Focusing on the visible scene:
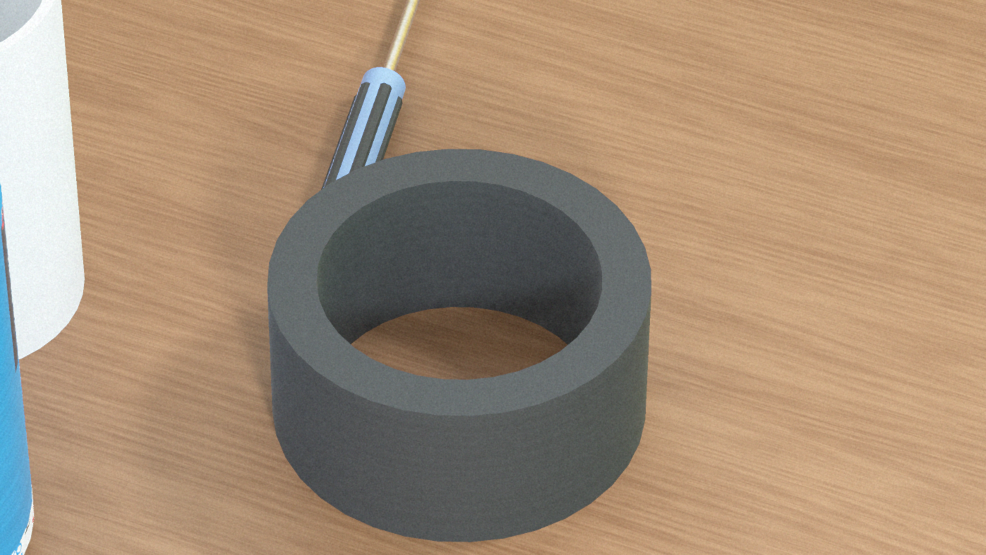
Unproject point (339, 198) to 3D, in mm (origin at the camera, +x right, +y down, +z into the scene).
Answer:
(-41, -21, 1125)

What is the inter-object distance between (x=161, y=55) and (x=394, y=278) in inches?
5.25

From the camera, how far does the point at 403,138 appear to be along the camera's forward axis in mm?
1214

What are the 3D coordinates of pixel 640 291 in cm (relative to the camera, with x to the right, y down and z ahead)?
(3.9, 0.4, 110.0)

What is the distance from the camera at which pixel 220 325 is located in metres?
1.158

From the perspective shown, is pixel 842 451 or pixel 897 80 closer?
pixel 842 451

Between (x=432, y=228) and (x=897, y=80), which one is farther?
(x=897, y=80)

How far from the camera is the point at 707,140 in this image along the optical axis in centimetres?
121.5

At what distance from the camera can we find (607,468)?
1.108 m

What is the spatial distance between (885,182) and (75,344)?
239 millimetres

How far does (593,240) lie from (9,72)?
0.532 ft

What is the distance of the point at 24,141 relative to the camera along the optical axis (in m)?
1.099

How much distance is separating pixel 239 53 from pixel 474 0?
0.244ft

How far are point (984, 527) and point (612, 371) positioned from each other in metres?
0.110

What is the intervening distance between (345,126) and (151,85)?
0.065 m

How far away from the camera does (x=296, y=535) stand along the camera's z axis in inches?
43.36

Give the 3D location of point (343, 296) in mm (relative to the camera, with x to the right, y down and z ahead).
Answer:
(-41, 5, 1137)

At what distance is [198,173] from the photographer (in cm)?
120.3

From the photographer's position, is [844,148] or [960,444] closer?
[960,444]

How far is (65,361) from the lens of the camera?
1147 millimetres

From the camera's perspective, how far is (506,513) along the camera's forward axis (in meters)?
1.095
